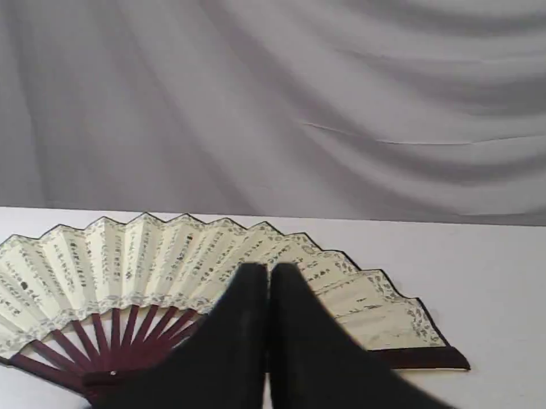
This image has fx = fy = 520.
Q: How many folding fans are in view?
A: There is one folding fan.
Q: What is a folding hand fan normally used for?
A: Cooling yourself by moving air
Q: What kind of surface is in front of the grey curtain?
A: It is a flat, plain white surface, like a tabletop.
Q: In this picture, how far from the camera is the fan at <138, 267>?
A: Close to 591 millimeters.
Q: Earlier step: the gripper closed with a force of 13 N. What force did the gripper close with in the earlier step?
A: The gripper closed with a force of 13 N.
